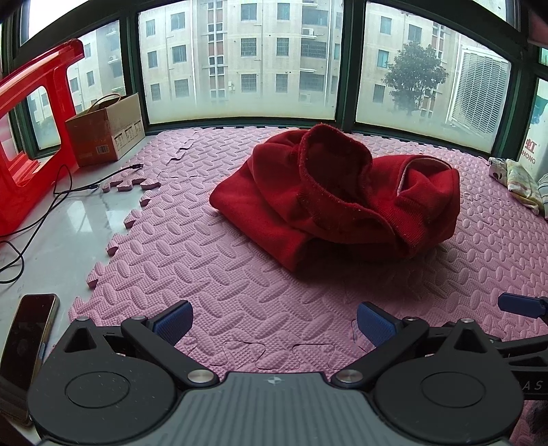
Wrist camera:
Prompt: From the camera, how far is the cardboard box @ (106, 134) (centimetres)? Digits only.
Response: 46.4

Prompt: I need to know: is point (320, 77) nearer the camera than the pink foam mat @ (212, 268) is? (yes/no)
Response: no

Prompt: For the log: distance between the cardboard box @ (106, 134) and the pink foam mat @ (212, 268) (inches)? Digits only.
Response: 19.0

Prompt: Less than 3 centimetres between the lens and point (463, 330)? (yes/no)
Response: no

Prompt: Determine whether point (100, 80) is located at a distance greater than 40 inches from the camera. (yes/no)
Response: no

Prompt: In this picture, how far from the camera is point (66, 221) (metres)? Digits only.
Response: 0.333

